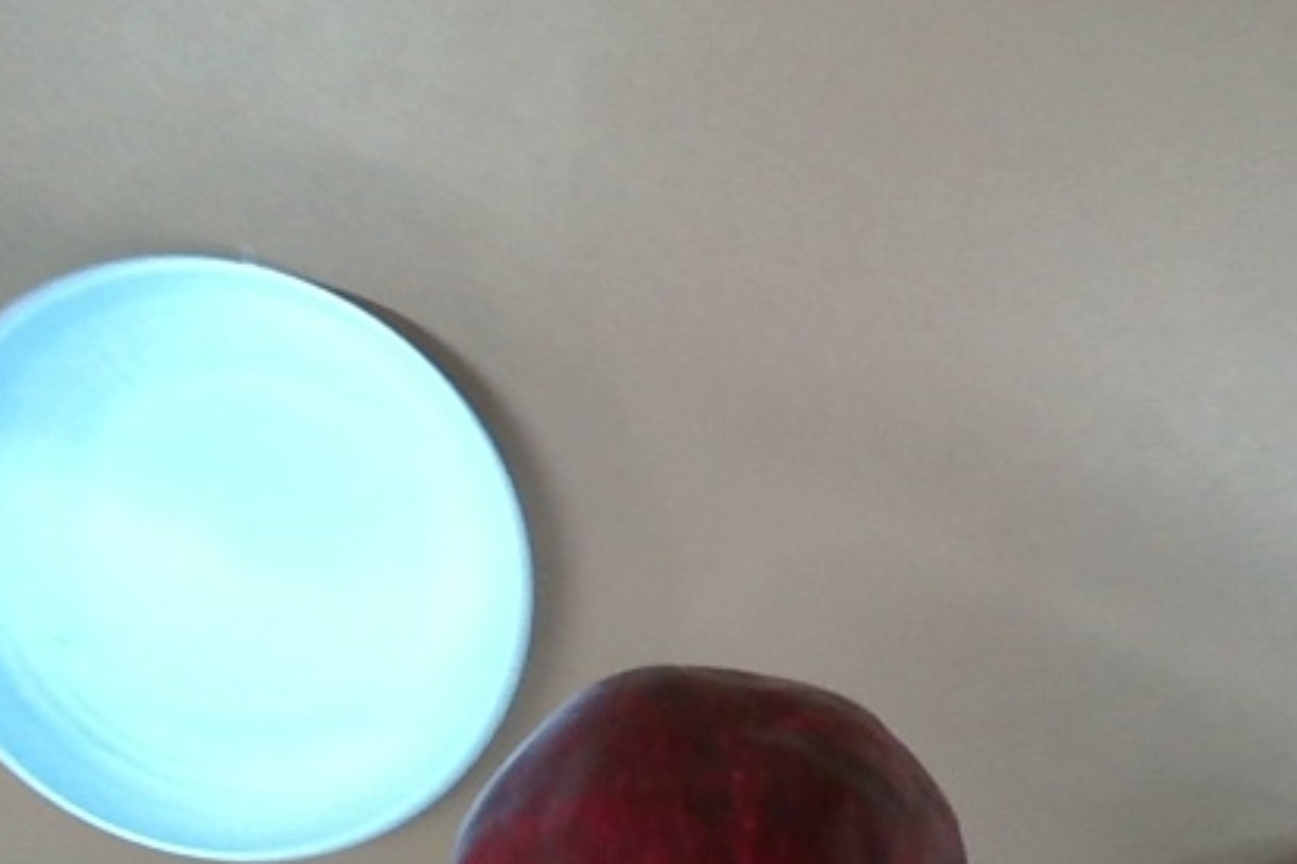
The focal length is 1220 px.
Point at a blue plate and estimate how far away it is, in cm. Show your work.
Pixel: (215, 557)
Opposite edges: (83, 818), (343, 298)
Size in pixels = sqrt((343 - 83)**2 + (818 - 298)**2) = 581 px
Physical size ~ 19.7 cm
Depth = focal length * physical size / size in pixels = 1220 * 19.7 / 581 = 41.4 cm
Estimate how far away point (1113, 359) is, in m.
0.407
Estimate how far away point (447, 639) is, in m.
0.412
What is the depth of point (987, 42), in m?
0.381
